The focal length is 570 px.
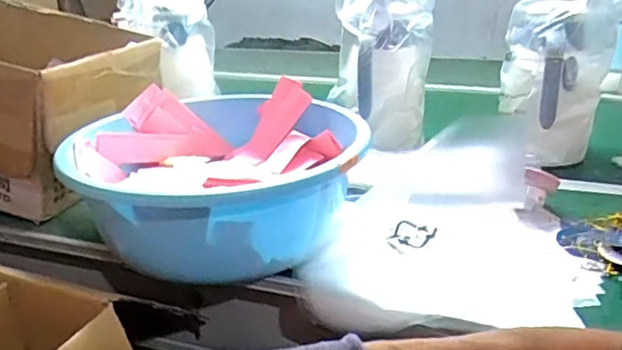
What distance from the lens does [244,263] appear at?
584 mm

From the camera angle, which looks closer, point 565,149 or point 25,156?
point 25,156

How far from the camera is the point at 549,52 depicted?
2.724ft

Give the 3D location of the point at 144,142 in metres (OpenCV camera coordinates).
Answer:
(-0.227, -0.045, 0.775)

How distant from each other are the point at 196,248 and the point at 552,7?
2.041 feet

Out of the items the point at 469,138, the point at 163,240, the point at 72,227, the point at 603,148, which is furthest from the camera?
the point at 603,148

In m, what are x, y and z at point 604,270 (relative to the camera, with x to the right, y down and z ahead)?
(0.320, 0.104, 0.620)

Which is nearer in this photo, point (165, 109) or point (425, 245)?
point (425, 245)

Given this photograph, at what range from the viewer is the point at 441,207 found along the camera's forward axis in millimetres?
724

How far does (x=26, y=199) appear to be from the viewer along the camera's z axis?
750 mm

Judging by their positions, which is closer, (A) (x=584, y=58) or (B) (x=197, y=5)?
(A) (x=584, y=58)

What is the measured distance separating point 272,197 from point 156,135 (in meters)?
0.321

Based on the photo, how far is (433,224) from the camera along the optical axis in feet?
2.297

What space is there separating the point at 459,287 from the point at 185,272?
31.8 centimetres

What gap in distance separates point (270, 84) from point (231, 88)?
99 mm

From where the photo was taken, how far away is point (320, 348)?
364mm

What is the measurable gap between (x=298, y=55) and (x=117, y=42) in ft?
2.686

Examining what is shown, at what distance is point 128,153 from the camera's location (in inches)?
29.57

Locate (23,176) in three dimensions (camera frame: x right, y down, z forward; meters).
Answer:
(-0.366, 0.002, 0.723)

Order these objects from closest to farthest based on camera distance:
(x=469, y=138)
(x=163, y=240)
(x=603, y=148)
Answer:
(x=163, y=240), (x=469, y=138), (x=603, y=148)

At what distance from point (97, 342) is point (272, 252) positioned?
189 mm

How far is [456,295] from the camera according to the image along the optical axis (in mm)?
677

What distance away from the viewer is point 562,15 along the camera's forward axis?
820 millimetres
